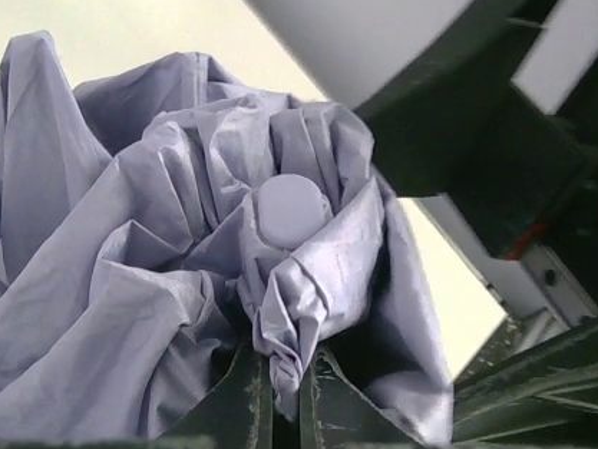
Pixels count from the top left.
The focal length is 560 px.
Q1. I'd like the distance from the camera to the round lavender cap at (290,210).
A1. roughly 13.4 cm

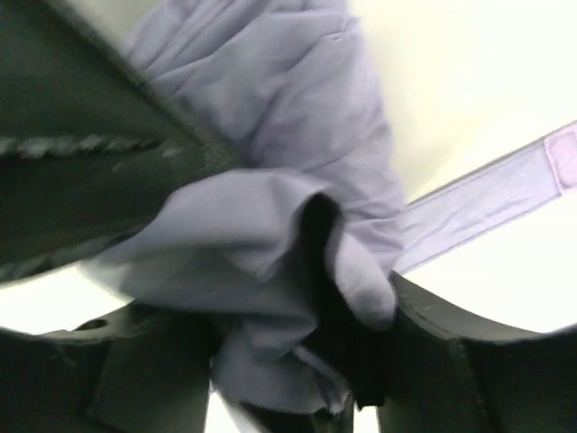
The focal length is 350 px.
Q2. I'd like the distance from the camera to the lavender closing strap at (505,194).
A2. roughly 17.4 cm

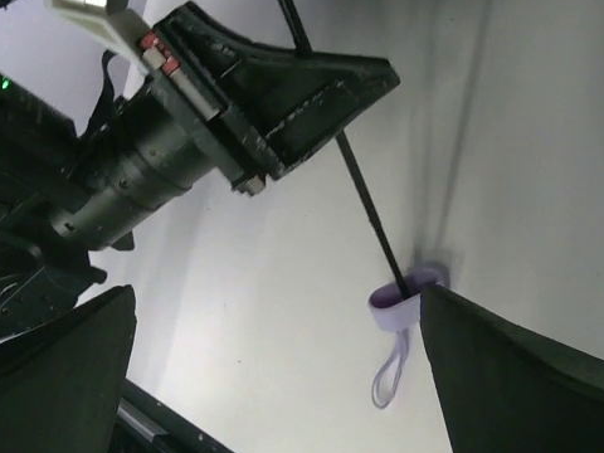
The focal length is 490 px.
Q3. I'd like the distance from the camera to the point at (438,79).
A3. roughly 41.9 cm

